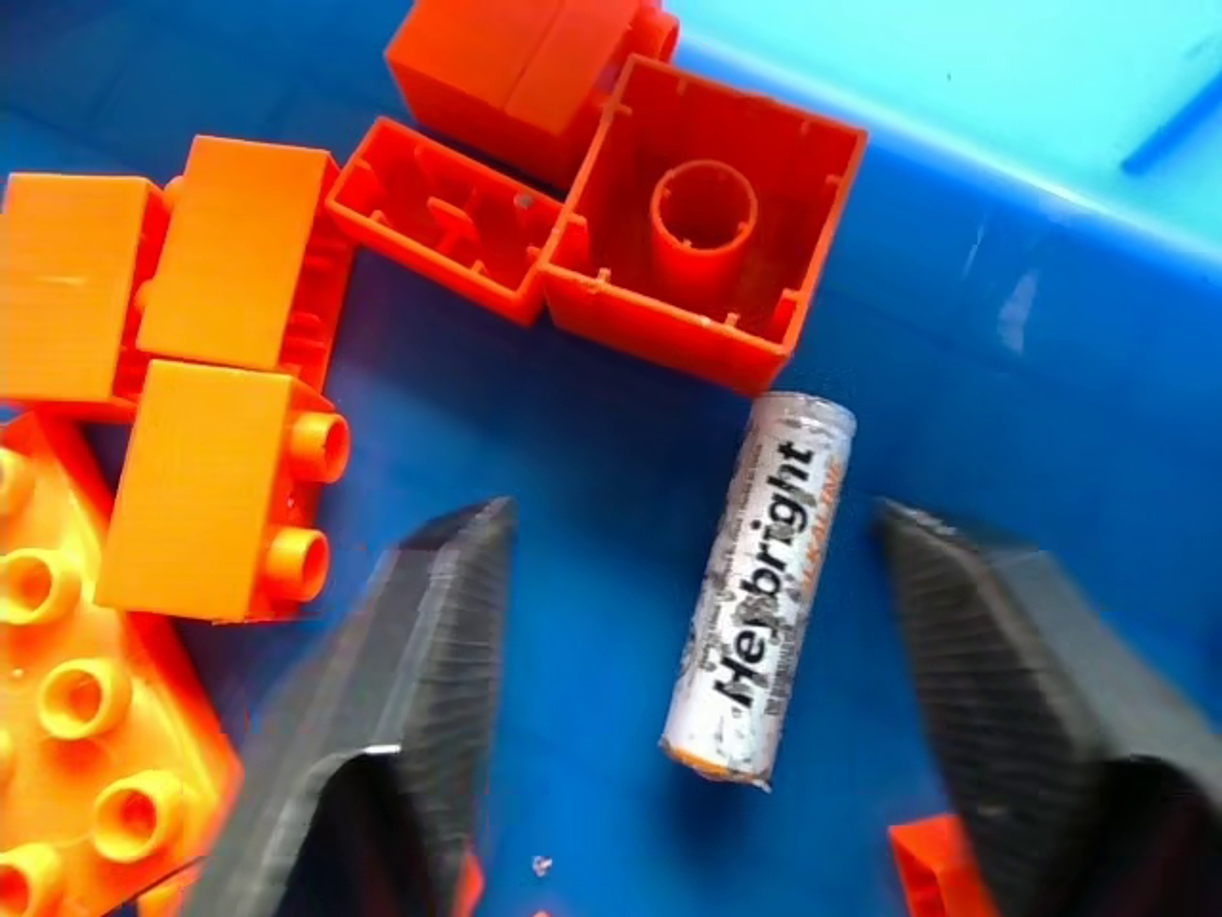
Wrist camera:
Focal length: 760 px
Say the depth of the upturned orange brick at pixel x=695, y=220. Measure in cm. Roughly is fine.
11 cm.

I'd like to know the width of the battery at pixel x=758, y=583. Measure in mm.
14 mm.

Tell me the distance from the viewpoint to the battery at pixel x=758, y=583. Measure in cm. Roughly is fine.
10 cm.

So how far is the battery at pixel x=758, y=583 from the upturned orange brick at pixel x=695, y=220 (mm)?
52 mm.

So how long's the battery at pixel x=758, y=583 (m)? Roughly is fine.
0.05 m.

